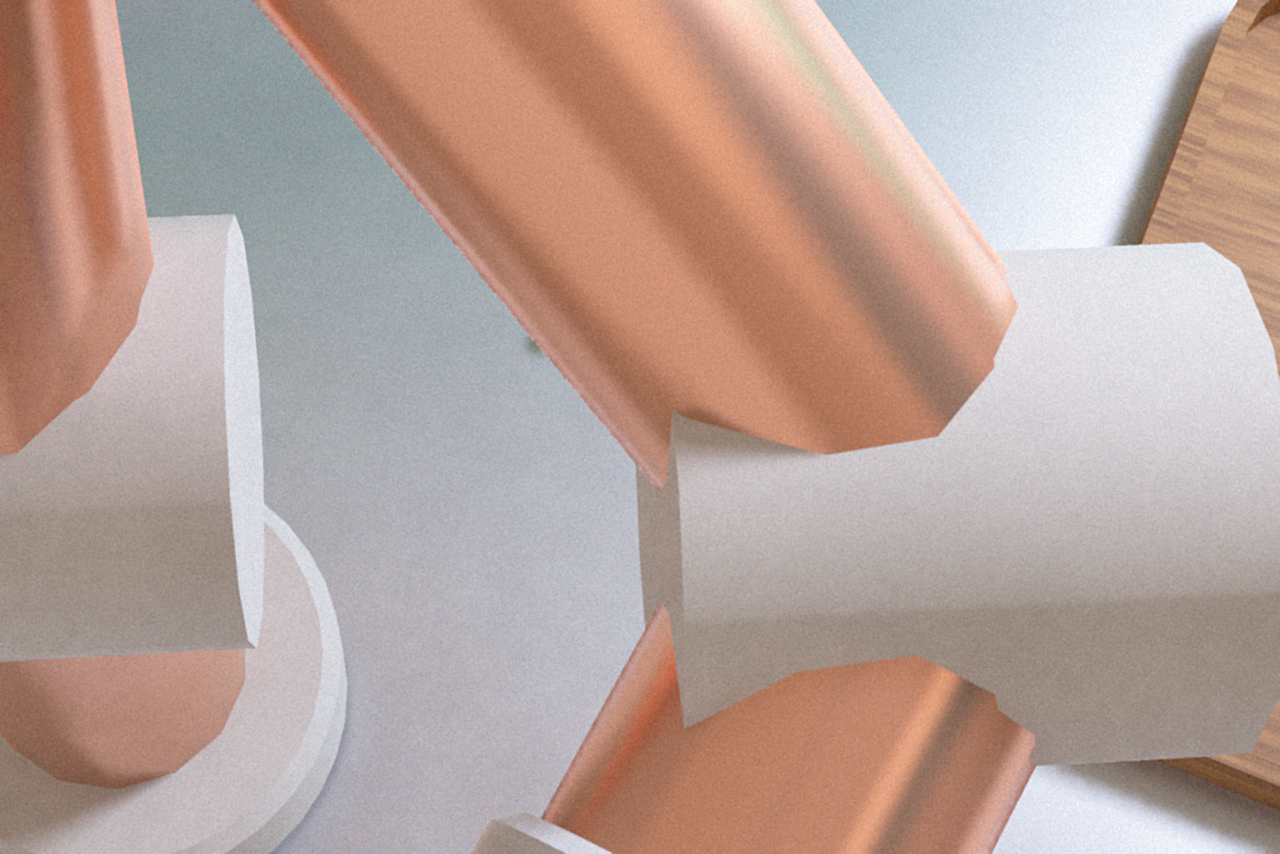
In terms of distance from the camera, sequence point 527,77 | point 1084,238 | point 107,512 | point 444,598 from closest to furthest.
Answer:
point 527,77
point 107,512
point 444,598
point 1084,238

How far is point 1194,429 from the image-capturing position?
0.347 m

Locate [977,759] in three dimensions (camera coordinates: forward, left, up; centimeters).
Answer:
(35.2, -4.7, -4.7)

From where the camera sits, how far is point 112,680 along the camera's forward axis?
1.638ft

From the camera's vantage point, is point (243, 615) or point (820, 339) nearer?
point (820, 339)

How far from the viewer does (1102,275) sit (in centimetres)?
36.4

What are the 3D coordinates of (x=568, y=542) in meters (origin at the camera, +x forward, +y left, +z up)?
(0.637, 0.018, -0.029)

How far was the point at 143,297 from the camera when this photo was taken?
0.424 m

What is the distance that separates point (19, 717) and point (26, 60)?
7.58 inches

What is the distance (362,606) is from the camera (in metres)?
0.628

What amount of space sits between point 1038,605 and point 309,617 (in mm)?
279

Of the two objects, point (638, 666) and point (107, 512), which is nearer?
point (638, 666)

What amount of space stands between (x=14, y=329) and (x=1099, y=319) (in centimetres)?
17.1

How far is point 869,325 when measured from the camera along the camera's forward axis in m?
0.338

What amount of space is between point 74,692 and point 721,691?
19.7 centimetres

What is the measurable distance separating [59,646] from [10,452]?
4.1cm

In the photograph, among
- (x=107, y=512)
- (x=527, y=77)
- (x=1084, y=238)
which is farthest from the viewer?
(x=1084, y=238)

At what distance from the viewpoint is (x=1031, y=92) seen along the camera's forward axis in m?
0.693

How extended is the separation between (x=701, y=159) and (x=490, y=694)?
12.43 inches

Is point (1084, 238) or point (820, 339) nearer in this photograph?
point (820, 339)

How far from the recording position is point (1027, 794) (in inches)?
24.38

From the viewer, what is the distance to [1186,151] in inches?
26.33

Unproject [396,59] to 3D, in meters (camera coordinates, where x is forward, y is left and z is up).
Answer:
(0.320, 0.031, 0.047)
